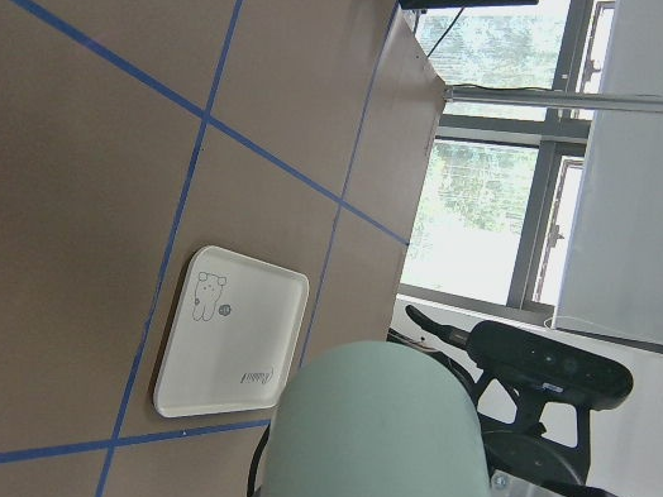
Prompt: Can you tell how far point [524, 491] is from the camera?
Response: Point [524, 491] sits about 26.2 cm away.

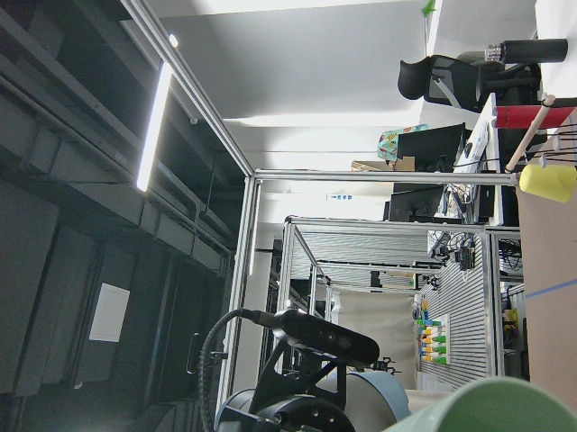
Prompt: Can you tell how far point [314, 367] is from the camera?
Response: Point [314, 367] sits about 34.7 cm away.

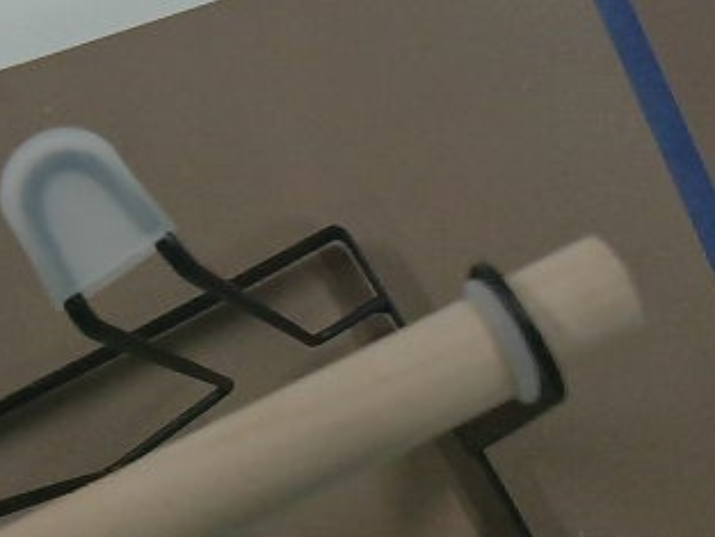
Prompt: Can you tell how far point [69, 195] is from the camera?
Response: Point [69, 195] sits about 15.6 cm away.

